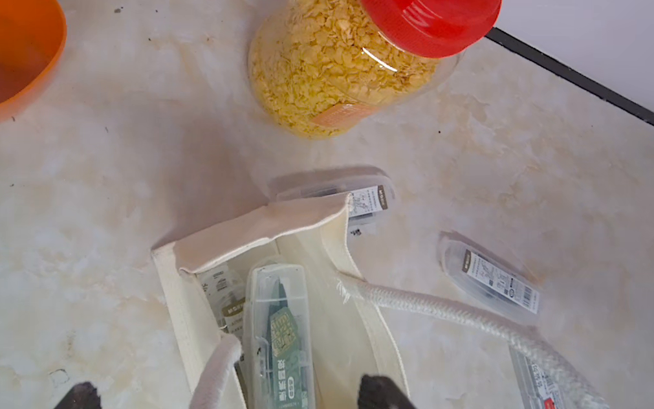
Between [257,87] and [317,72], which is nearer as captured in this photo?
[317,72]

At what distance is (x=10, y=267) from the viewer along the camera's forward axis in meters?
0.30

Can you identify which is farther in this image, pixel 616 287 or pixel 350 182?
pixel 616 287

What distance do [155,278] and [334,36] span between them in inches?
9.43

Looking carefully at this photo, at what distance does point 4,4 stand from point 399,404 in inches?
15.44

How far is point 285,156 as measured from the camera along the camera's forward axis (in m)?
0.45

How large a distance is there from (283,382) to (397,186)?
0.26 meters

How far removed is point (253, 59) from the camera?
0.41 m

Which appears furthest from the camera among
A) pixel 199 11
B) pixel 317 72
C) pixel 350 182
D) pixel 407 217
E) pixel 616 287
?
pixel 616 287

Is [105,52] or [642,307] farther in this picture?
[642,307]

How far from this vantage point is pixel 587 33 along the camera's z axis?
660 mm

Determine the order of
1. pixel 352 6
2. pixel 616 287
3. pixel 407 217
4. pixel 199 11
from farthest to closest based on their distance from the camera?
pixel 616 287
pixel 407 217
pixel 199 11
pixel 352 6

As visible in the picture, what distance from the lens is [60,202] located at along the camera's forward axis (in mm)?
329

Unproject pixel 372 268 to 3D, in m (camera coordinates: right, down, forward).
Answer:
(0.041, 0.060, 0.480)

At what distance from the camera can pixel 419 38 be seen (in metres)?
0.29

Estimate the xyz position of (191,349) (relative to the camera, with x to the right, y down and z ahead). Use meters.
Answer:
(-0.119, 0.117, 0.369)

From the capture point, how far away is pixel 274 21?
38.4cm

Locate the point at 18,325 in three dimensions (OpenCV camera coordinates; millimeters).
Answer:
(-242, 91, 305)

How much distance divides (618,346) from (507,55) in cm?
36.3

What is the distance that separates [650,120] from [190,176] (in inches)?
28.97

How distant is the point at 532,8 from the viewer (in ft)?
2.05

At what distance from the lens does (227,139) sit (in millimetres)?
415

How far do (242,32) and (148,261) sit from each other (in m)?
0.24
